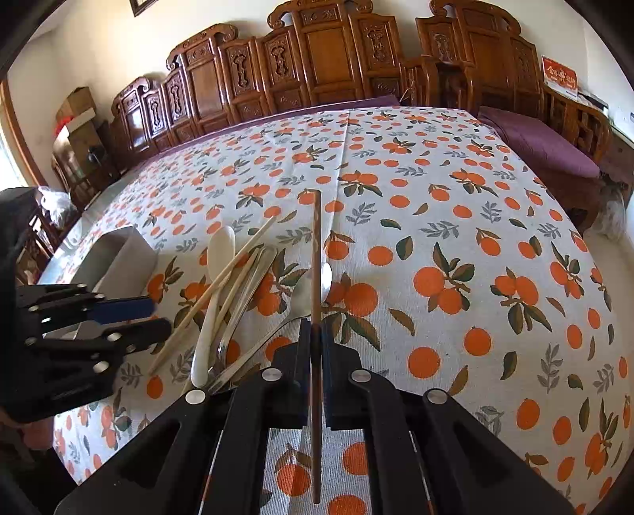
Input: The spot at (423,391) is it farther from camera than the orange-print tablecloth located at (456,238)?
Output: no
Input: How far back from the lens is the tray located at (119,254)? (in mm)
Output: approximately 201mm
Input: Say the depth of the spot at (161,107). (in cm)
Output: approximately 110.7cm
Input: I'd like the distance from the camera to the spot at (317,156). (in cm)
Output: approximately 34.3cm
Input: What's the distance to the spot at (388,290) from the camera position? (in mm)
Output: approximately 174mm
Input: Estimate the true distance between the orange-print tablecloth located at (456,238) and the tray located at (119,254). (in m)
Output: approximately 0.338m
